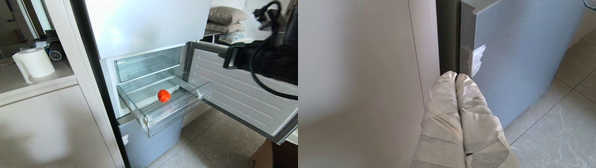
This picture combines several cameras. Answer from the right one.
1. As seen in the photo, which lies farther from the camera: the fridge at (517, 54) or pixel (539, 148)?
pixel (539, 148)
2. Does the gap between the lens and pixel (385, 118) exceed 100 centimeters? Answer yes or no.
no
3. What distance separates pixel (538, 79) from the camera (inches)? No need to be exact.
around 43 inches
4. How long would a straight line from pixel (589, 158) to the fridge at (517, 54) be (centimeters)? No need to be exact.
around 70 centimeters
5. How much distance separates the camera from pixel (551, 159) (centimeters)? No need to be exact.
around 115 centimeters
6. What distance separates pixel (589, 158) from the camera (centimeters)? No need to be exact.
around 116 centimeters
